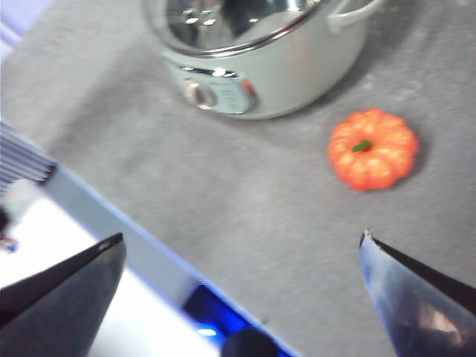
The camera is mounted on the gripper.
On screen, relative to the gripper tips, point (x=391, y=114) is higher.
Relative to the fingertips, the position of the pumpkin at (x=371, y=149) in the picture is higher.
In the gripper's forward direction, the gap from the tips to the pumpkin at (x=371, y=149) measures 7.7 inches.
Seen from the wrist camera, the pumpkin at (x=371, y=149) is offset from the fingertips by 4.8 inches to the right.
